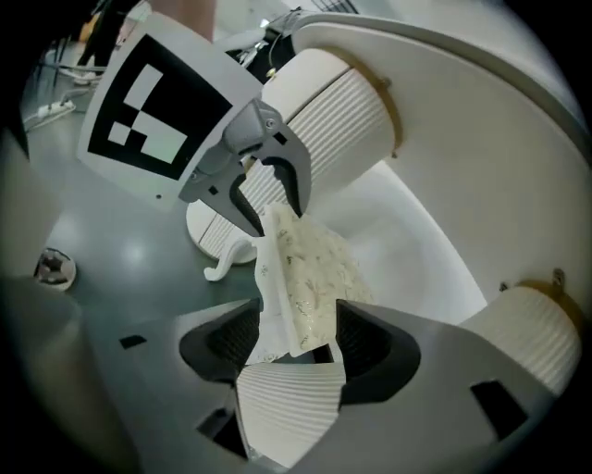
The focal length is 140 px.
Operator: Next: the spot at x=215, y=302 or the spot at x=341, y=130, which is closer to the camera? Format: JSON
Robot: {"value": "spot at x=341, y=130"}
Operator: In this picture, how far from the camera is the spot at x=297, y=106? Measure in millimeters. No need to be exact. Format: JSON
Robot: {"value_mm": 221}
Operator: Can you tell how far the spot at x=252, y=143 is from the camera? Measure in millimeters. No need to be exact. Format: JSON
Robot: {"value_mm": 88}
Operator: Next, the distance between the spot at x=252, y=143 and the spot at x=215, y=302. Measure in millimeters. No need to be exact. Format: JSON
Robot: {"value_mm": 491}
